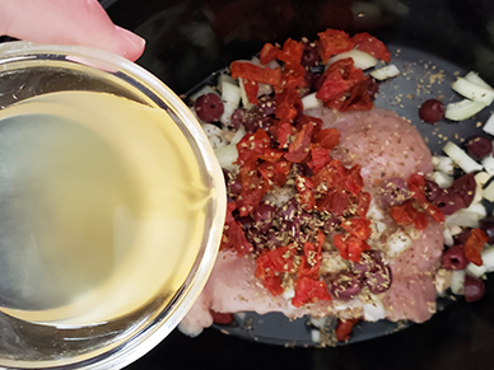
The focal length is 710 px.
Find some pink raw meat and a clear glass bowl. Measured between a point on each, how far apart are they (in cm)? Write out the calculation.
Pink raw meat: pixel (377, 164), depth ≈ 32.9 cm
Clear glass bowl: pixel (94, 340), depth ≈ 23.6 cm
Difference across the image ≈ 12.5 cm
Depth difference = 32.9 − 23.6 = 9.3 cm
Distance = √(difference across the image² + depth difference²) = √(12.5² + 9.3²) = 15.6 cm
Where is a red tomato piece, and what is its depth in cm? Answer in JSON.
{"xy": [256, 73], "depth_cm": 33.2}
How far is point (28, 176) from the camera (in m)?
0.222
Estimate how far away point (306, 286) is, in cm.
31.7
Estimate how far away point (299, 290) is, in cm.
31.8
